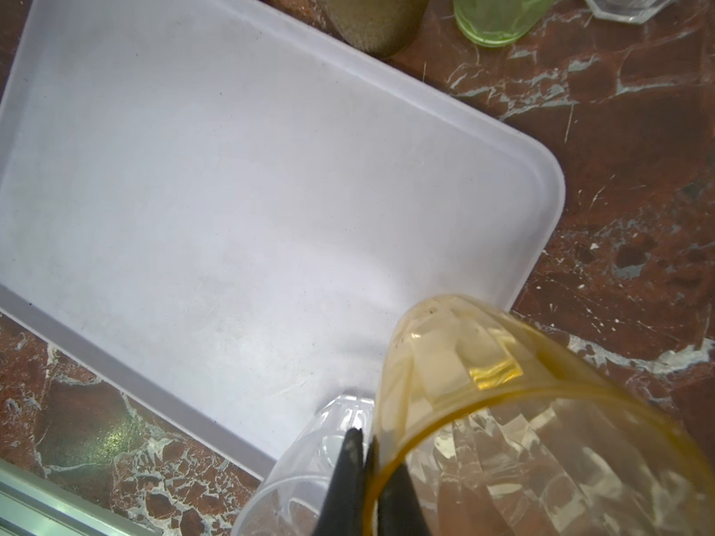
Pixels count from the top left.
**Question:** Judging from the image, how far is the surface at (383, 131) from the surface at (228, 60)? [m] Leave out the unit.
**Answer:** 0.119

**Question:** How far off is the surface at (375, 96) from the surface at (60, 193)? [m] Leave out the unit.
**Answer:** 0.250

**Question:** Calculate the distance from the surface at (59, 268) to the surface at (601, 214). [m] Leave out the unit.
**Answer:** 0.395

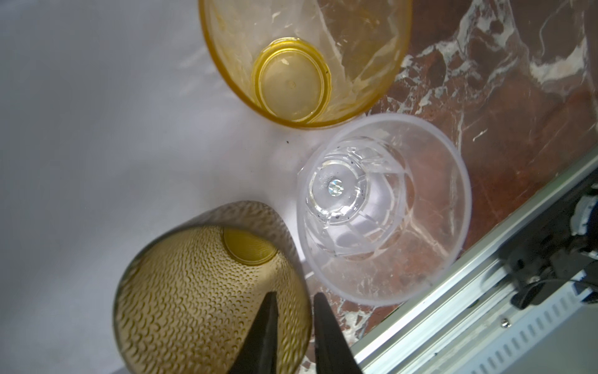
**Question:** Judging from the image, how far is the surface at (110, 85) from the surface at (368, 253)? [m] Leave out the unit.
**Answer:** 0.218

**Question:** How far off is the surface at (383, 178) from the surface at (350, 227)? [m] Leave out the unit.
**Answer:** 0.050

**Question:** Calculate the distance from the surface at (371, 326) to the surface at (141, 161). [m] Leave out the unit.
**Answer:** 0.251

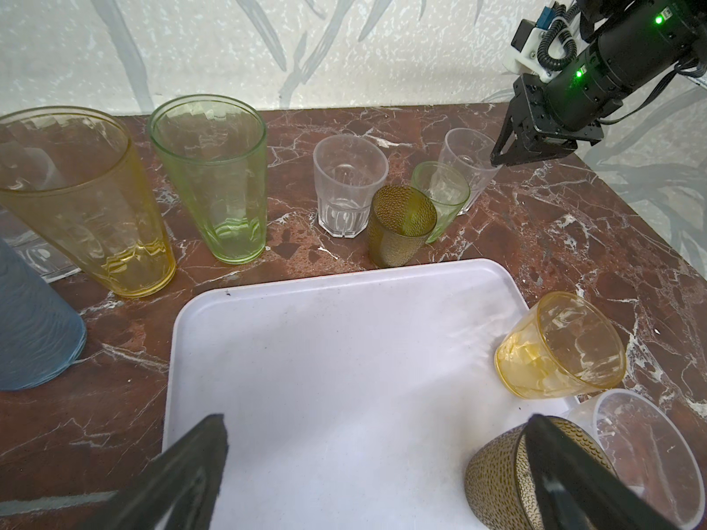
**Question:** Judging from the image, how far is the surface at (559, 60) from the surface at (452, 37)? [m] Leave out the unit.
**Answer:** 0.350

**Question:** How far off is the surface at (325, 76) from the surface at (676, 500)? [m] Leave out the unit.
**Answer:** 0.649

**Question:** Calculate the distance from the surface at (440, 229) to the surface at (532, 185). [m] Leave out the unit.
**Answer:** 0.268

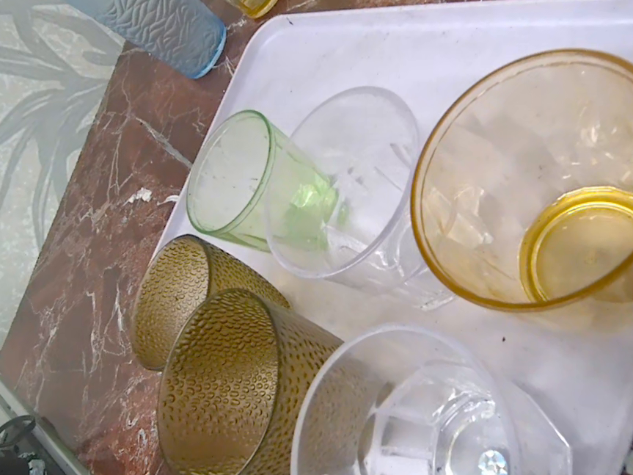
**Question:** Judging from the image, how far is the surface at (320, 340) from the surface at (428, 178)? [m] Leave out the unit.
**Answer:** 0.084

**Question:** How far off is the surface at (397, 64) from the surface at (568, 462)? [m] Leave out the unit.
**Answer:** 0.251

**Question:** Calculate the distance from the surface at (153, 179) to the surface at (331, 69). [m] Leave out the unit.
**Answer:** 0.241

